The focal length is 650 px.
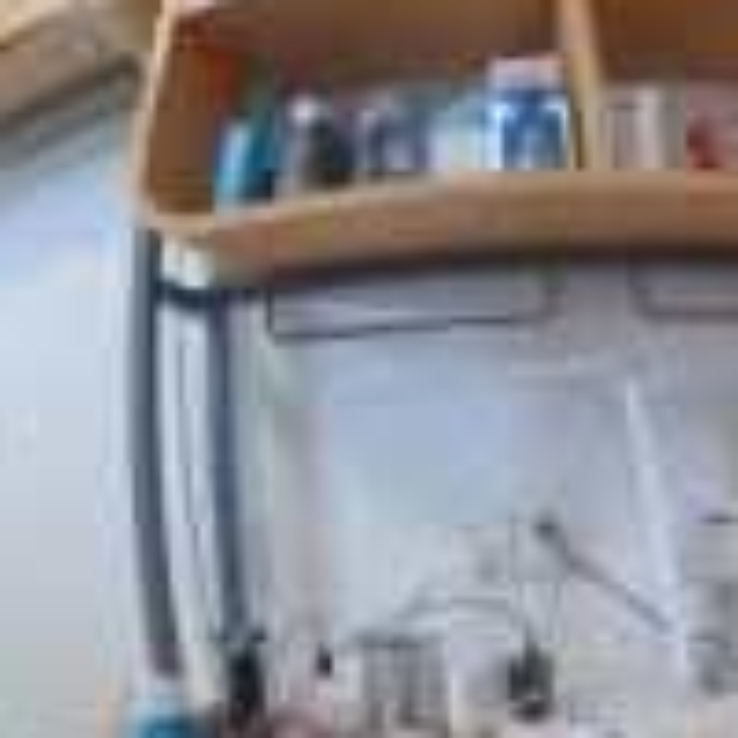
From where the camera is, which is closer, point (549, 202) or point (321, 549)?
point (549, 202)

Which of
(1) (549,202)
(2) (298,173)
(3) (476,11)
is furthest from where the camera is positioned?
(3) (476,11)

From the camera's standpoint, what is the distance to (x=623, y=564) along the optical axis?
2.142ft

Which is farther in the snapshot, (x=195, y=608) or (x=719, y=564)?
(x=195, y=608)

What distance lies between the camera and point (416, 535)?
28.03 inches

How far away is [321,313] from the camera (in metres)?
0.781

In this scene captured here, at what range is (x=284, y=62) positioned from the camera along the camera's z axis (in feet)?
2.314

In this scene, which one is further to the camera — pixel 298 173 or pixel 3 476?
pixel 3 476

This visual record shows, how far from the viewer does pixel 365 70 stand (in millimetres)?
739

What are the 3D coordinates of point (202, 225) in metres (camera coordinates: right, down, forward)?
(-0.141, -0.126, 0.528)

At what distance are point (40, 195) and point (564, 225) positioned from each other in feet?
2.756

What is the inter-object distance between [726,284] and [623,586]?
0.376 meters

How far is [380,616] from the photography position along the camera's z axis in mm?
709

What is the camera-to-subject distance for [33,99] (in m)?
0.754

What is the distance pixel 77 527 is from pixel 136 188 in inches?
20.45

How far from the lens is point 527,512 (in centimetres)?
68.6

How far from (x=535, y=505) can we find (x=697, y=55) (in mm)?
587

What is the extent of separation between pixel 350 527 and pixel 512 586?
0.652 ft

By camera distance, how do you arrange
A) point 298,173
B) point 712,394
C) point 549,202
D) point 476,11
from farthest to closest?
point 712,394 > point 476,11 > point 298,173 > point 549,202

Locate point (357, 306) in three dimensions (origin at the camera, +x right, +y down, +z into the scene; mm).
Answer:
(-14, -76, 770)

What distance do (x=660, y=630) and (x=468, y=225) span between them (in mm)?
487

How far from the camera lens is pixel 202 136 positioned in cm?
66.1

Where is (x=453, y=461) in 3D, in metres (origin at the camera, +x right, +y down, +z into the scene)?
(0.094, 0.102, 0.715)
